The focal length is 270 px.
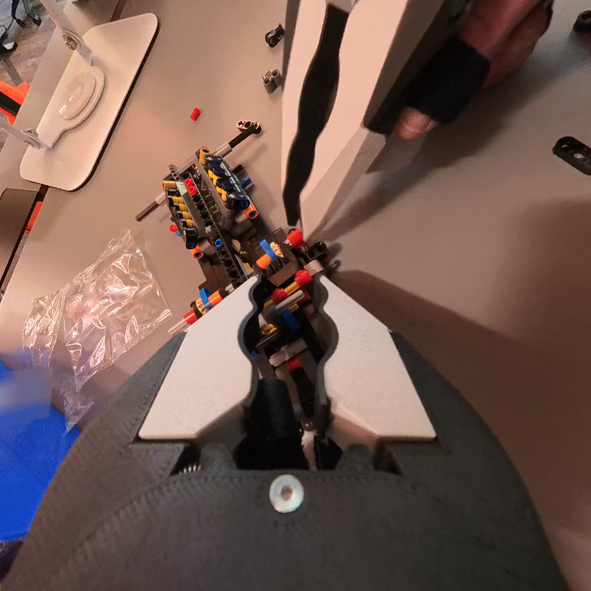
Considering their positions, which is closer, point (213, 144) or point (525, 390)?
point (525, 390)

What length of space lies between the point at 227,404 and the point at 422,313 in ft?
0.382

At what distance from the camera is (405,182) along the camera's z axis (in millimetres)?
167

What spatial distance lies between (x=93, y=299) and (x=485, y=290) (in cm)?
29.4

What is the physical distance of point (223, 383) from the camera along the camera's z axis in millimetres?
74

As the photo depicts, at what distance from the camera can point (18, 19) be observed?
9.134ft

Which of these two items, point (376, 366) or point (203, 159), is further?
point (203, 159)

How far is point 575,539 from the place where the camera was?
10.5 cm

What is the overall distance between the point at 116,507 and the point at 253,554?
0.026 m

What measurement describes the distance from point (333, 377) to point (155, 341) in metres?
0.177

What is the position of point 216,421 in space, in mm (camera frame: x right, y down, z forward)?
(-19, 31, 64)

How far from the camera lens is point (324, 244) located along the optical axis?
0.161 meters

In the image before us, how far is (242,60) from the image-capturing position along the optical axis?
9.80 inches

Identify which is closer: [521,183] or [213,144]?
[521,183]

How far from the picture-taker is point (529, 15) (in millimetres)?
118

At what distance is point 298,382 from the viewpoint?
0.150m

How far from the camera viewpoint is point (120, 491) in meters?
0.051

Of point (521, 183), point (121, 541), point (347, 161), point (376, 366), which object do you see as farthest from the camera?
point (521, 183)

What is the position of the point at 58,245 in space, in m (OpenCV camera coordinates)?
(-0.256, -0.053, 0.288)

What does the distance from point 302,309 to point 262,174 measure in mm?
116

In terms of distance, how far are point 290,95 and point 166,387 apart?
0.468 feet

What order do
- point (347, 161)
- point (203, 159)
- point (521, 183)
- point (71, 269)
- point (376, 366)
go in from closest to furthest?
1. point (376, 366)
2. point (347, 161)
3. point (521, 183)
4. point (203, 159)
5. point (71, 269)

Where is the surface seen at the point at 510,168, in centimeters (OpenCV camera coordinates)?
(11.3, -6.6, 14.8)
